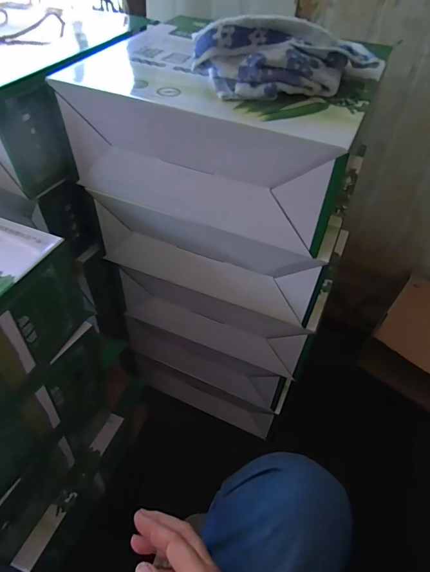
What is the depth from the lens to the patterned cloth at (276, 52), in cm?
41.4
